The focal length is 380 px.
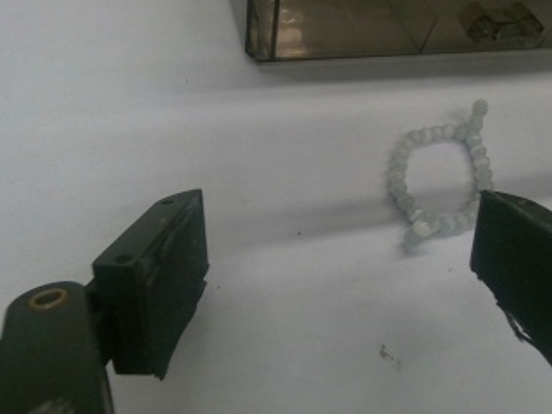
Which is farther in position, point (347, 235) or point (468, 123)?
point (468, 123)

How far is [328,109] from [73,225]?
100 mm

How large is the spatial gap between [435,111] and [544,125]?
0.052m

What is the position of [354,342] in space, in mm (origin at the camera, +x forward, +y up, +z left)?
(102, -37, -22)

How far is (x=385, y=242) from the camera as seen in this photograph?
0.120 m

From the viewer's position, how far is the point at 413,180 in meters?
0.135

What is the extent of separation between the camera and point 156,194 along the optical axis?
123 mm

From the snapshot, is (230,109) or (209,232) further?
(230,109)

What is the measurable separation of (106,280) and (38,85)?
0.383ft

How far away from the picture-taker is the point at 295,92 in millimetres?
155

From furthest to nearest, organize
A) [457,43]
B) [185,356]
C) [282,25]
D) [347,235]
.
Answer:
[457,43], [282,25], [347,235], [185,356]

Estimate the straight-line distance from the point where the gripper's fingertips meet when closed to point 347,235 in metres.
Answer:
0.013

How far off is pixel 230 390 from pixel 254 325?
0.017 m

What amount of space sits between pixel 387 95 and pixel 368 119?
0.019 meters

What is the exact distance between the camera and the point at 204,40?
16.8cm

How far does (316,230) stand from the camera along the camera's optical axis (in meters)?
0.120

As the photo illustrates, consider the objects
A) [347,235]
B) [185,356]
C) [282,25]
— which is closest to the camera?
[185,356]

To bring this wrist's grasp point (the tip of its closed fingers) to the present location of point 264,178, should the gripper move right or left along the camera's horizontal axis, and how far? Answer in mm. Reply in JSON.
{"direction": "left", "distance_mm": 21}

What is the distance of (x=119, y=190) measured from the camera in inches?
4.82

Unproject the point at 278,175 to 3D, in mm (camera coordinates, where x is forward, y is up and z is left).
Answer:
(131, 11, -1)

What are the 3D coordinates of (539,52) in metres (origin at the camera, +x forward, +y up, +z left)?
(0.192, 0.084, -0.143)

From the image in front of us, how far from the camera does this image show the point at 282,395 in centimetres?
9.4

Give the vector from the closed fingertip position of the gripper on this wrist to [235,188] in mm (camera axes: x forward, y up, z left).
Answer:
(16, 8, 31)

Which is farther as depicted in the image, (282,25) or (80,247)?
(282,25)

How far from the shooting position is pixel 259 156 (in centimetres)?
13.5

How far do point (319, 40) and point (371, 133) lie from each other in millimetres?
46

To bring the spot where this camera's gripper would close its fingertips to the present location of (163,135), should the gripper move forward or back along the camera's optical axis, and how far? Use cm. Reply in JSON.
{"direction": "forward", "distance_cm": 2.6}
